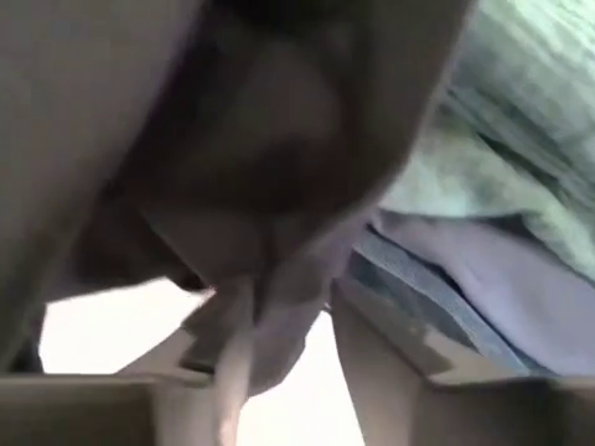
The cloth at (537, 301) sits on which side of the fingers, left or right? Right.
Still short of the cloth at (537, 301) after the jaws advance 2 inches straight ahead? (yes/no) No.
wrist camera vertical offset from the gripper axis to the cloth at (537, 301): 1.0 inches down.
